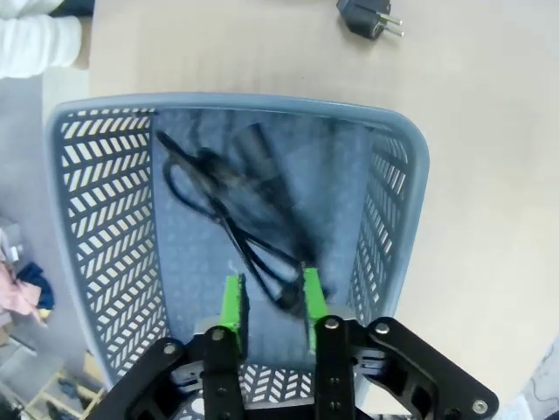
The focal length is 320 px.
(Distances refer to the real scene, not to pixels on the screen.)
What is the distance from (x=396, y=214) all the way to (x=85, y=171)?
21.0cm

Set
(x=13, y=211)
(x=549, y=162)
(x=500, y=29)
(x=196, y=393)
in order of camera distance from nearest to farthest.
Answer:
(x=196, y=393) → (x=500, y=29) → (x=549, y=162) → (x=13, y=211)

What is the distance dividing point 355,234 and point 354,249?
0.016 metres

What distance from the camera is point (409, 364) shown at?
8.4 centimetres

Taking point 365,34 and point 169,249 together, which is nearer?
point 365,34

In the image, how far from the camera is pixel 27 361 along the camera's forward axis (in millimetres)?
2324

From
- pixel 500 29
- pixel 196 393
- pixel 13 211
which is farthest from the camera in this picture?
pixel 13 211

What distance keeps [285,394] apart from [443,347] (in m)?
0.188

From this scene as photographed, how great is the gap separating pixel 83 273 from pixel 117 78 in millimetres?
192

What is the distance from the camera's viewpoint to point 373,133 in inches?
9.60

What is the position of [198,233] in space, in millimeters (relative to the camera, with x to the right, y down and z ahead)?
(-81, 19, 308)

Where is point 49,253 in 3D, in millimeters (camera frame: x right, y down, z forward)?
(-1475, 249, 1637)

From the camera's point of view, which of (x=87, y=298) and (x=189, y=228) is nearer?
(x=87, y=298)

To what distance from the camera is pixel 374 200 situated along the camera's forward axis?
22.6cm

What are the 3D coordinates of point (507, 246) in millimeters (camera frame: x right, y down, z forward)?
(228, 32, 259)

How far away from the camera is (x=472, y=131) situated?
0.232m

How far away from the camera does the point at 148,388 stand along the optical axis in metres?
0.080

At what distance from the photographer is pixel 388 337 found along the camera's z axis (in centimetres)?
9.6

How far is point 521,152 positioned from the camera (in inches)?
8.93

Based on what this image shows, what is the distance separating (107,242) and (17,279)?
86.63 inches

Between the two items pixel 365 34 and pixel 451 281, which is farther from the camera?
pixel 451 281

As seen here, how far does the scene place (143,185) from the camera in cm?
28.0

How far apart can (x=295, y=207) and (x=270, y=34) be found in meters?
0.152
